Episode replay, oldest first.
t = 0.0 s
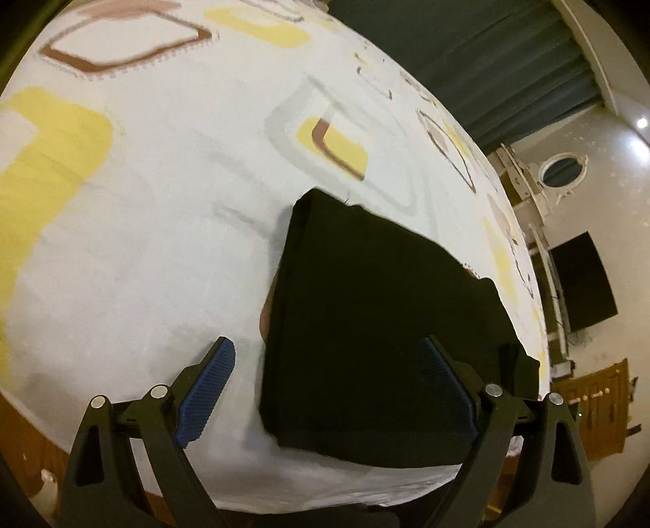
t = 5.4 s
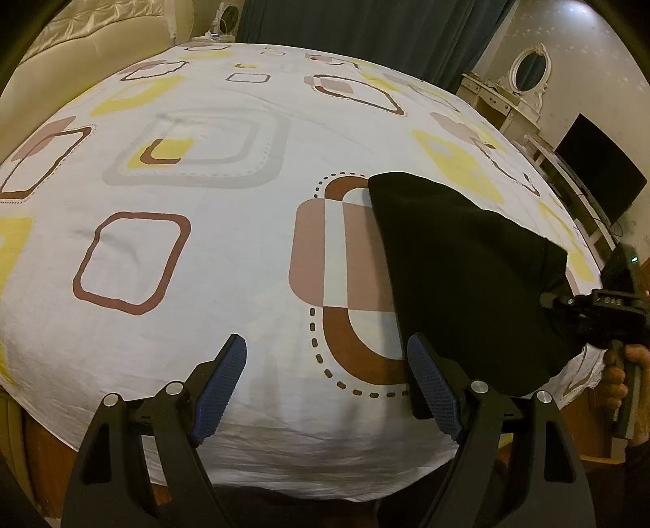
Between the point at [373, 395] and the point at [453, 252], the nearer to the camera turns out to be the point at [373, 395].
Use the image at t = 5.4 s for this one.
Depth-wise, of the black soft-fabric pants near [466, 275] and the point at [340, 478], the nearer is the point at [340, 478].
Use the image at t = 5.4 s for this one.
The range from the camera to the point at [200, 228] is 191 millimeters.
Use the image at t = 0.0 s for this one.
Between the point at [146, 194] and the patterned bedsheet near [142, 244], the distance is 32 millimeters.
